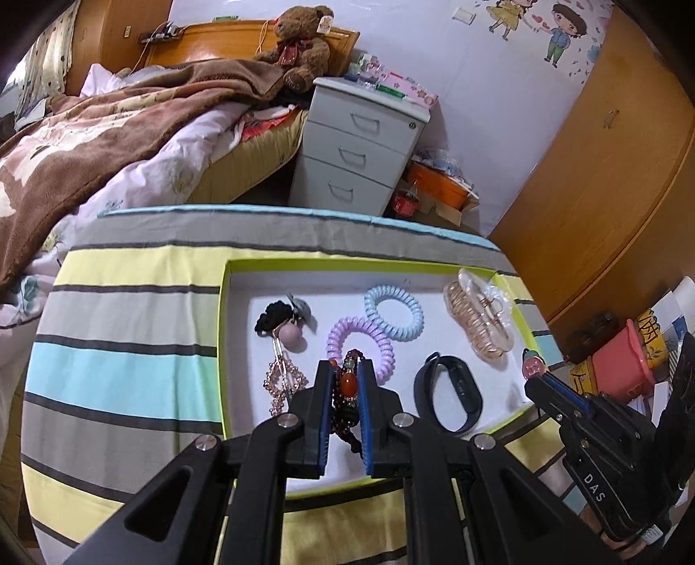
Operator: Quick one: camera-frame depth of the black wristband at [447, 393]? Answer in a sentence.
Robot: The black wristband at [447, 393] sits 0.196 m from the camera.
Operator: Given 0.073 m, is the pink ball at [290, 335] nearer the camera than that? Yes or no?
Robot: no
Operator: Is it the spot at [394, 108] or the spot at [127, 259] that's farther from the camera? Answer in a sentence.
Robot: For the spot at [394, 108] versus the spot at [127, 259], the deeper object is the spot at [394, 108].
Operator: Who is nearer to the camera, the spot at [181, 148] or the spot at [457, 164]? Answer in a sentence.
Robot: Between the spot at [181, 148] and the spot at [457, 164], the one more in the foreground is the spot at [181, 148].
